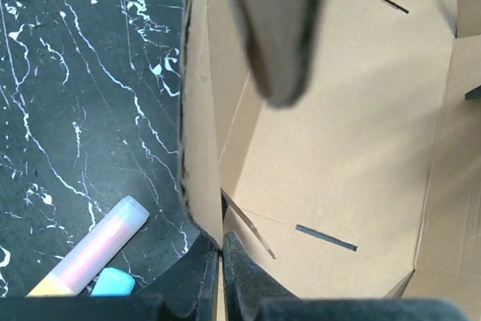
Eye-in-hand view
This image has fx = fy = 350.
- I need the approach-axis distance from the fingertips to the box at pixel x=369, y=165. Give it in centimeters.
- approximately 14.6 cm
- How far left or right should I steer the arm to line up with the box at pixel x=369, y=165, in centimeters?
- right by 13.6 cm
